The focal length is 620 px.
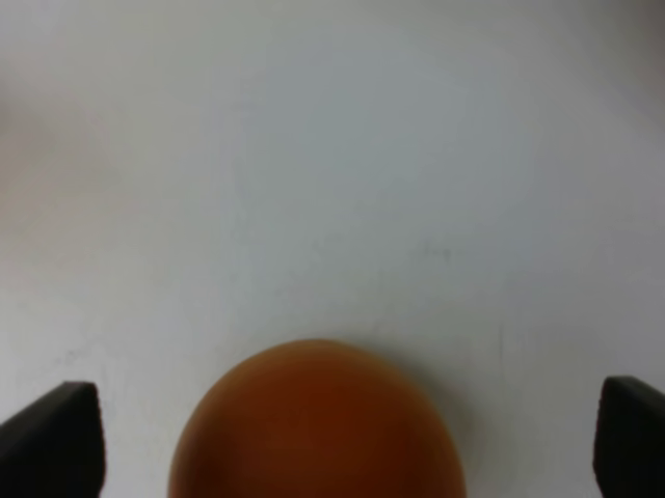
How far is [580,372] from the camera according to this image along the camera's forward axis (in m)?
0.166

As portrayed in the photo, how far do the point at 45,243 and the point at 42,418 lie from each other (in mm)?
93

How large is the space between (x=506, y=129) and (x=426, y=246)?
39mm

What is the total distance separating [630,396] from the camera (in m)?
0.106

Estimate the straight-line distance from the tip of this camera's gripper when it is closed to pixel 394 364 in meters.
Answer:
0.051

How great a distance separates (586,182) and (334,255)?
7.1 centimetres

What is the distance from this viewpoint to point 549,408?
0.166 metres

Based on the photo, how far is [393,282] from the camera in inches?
6.77

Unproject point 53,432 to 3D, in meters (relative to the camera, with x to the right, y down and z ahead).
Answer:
(-0.044, 0.029, 0.101)

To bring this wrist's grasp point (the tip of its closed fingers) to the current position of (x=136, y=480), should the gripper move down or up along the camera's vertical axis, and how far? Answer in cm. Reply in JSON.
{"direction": "down", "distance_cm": 3.2}

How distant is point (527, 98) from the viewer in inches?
6.80

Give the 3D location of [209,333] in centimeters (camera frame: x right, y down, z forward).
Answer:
(-3.4, 2.3, 17.5)

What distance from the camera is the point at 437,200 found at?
0.566 feet

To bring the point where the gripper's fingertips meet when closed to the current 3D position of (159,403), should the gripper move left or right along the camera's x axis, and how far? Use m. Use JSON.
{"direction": "left", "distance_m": 0.053}

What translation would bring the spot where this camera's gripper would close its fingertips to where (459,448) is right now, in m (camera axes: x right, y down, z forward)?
(0.029, 0.021, 0.047)

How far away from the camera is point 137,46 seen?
0.182 metres

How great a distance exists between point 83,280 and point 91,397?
72mm

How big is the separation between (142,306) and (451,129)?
9.9 cm

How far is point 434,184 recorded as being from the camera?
6.81 inches

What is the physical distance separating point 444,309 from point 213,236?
0.221 ft

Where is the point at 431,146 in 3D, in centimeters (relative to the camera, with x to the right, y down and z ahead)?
(2.7, -2.9, 17.4)

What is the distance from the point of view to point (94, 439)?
11.6 centimetres
